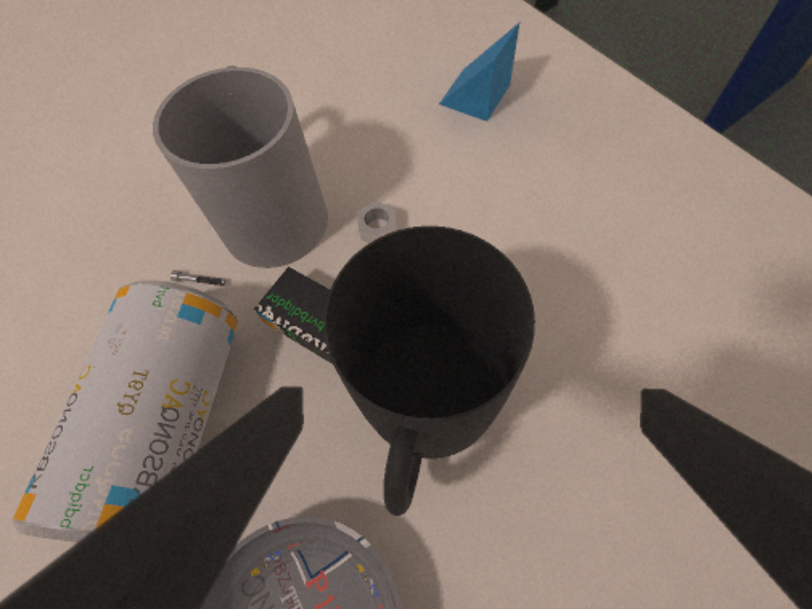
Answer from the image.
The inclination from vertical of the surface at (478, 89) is 0°.
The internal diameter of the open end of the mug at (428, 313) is 8.4 centimetres.
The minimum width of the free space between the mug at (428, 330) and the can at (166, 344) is 7.3 centimetres.
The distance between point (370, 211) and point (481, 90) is 12.7 centimetres.
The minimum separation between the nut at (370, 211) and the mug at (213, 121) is 2.3 centimetres.
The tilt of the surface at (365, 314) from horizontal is 88°.
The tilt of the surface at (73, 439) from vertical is 78°.
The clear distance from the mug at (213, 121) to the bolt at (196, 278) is 1.6 centimetres.
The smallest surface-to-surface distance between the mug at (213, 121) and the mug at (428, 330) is 8.2 centimetres.
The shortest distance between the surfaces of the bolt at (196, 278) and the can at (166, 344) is 2.7 centimetres.
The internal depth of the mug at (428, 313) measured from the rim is 10.5 centimetres.
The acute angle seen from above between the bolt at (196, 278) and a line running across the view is 10°.
